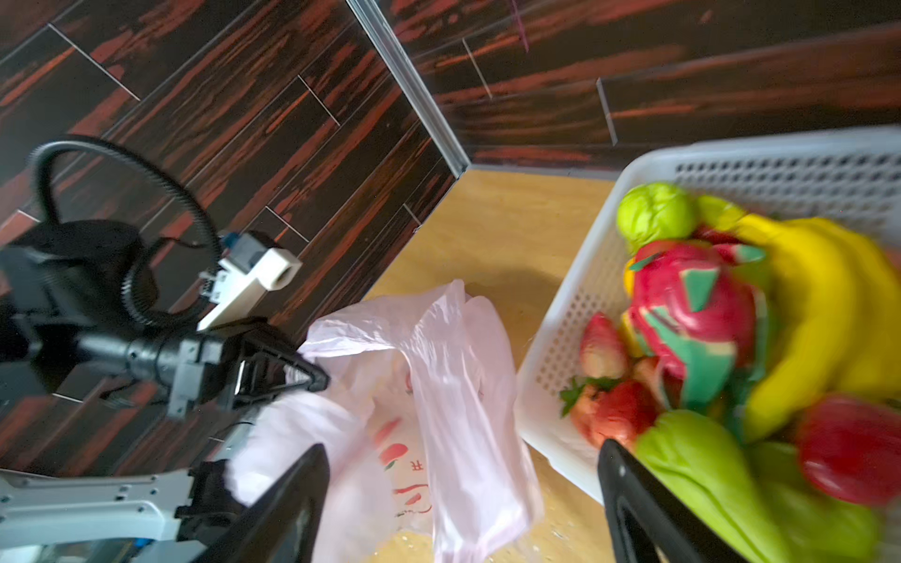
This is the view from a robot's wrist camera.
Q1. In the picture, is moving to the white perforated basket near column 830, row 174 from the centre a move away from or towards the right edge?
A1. towards

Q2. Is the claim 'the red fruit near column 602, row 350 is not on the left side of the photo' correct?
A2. yes

